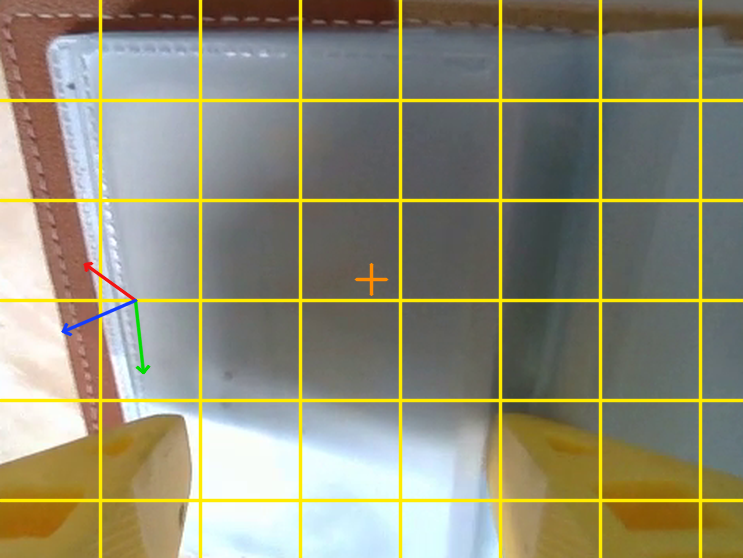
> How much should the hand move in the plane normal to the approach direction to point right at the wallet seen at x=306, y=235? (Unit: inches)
left 0.2; up 1.3
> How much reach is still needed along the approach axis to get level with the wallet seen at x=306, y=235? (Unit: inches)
0.3
